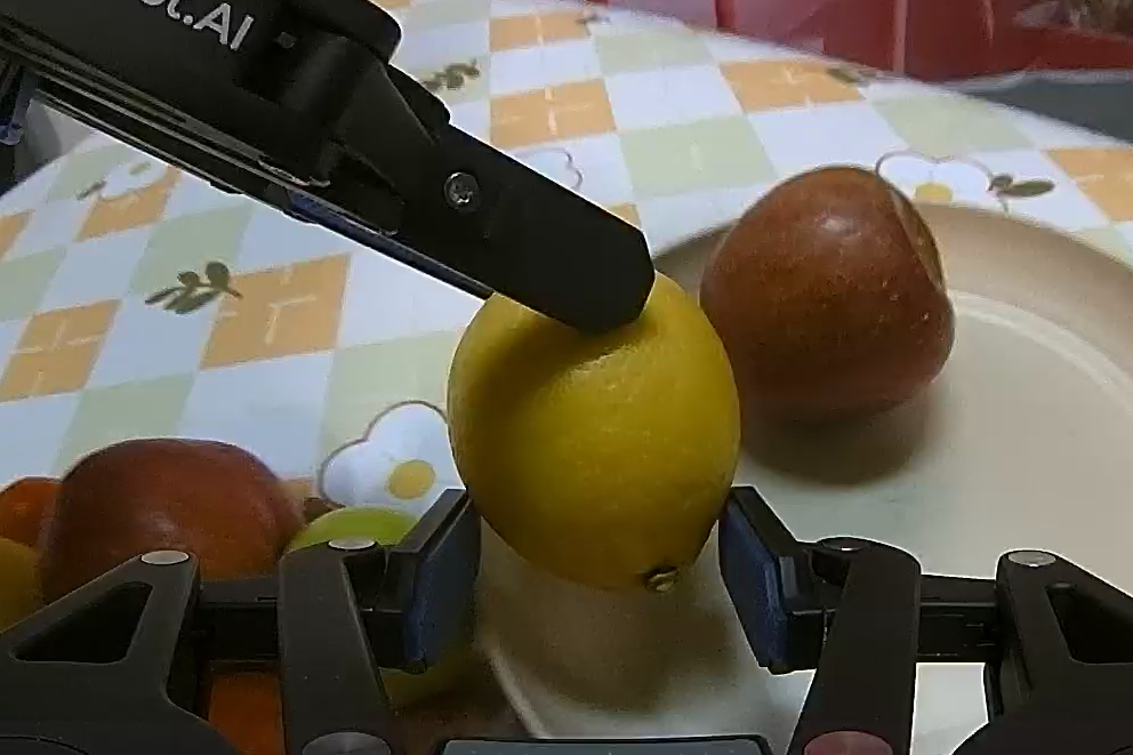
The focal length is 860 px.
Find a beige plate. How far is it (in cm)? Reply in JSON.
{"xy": [1085, 420], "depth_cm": 19.6}
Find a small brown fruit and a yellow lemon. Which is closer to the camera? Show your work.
Small brown fruit: pixel (825, 302), depth ≈ 18.5 cm
Yellow lemon: pixel (596, 451), depth ≈ 12.4 cm
Compare the depths: 12.4 < 18.5
Answer: yellow lemon
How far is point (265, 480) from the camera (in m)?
0.19
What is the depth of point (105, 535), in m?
0.16
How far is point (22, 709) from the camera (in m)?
0.05
